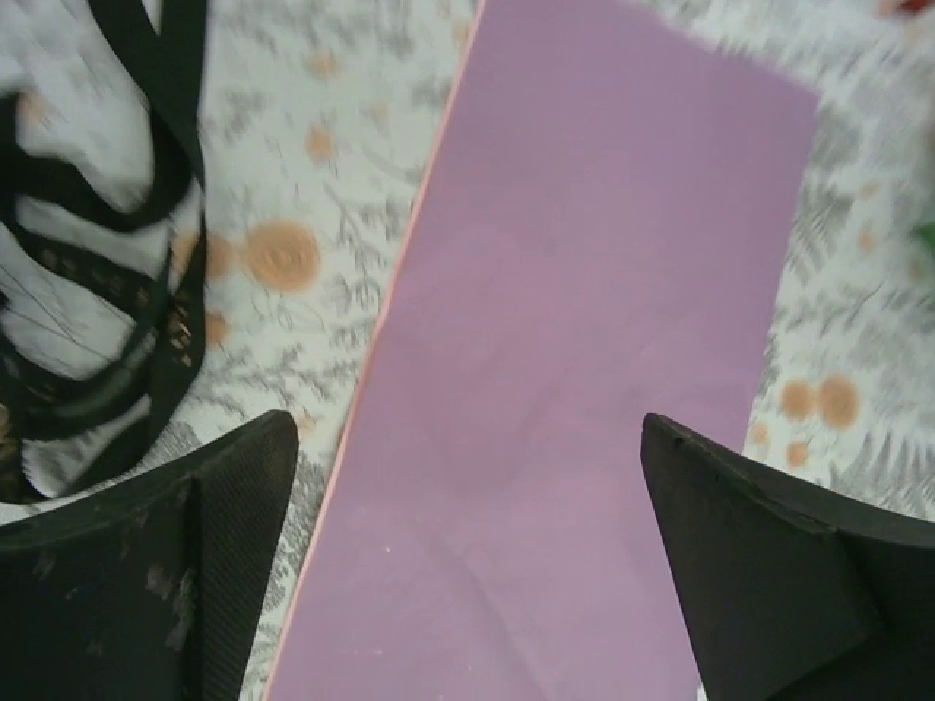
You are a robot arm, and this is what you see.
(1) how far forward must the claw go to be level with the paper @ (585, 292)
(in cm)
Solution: It's 18.2 centimetres.
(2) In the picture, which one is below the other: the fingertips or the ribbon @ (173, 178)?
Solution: In the picture, the fingertips are below the ribbon @ (173, 178).
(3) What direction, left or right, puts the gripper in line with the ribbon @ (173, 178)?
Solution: It's left for the ribbon @ (173, 178).
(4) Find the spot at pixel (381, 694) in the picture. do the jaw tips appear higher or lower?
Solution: In the picture, the jaw tips appear higher than the spot at pixel (381, 694).
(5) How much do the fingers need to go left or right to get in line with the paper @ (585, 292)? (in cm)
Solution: Around 7.5 centimetres to the right.
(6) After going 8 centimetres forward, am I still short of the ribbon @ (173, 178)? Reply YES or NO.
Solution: YES
